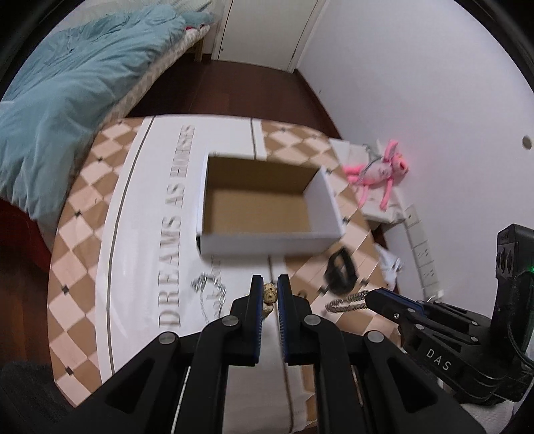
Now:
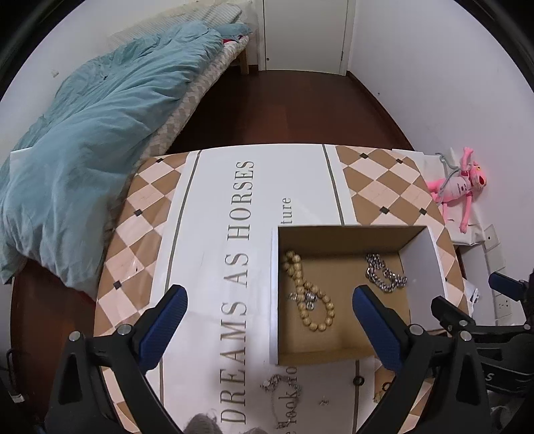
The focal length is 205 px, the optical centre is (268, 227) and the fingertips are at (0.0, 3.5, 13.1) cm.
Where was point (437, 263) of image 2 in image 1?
[328, 192]
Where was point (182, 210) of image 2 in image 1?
[136, 157]
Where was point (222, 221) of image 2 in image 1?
[166, 164]
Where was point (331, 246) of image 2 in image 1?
[247, 179]
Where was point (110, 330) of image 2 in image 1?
[66, 253]
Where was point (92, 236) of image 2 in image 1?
[62, 173]
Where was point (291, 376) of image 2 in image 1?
[216, 276]
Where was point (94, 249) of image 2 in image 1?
[62, 185]
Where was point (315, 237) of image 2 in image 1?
[234, 167]
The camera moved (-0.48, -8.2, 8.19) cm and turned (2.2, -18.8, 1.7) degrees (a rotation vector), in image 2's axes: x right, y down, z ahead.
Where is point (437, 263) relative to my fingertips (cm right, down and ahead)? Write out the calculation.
Match in image 1: (328, 192)
Lens distortion: too large to triangulate
Depth ≈ 15.4 cm
Right of the camera ≈ 17.3 cm
Down from the camera ≈ 3.7 cm
From the fingertips = (right, down, depth) − fingertips = (17.3, 3.7, 15.4) − (0.0, 3.5, 13.1) = (17.3, 0.2, 2.3) cm
If I closed now, would that point be between the fingertips? no
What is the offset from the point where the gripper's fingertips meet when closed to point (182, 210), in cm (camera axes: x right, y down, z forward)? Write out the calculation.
Match in image 1: (136, 157)
Lens distortion: too large to triangulate
Depth ≈ 27.4 cm
Right of the camera ≈ -12.2 cm
Down from the camera ≈ -2.3 cm
From the fingertips = (right, down, depth) − fingertips = (-12.2, -2.3, 27.4) − (0.0, 3.5, 13.1) = (-12.2, -5.8, 14.3) cm
If I closed now, would that point be between the fingertips? no
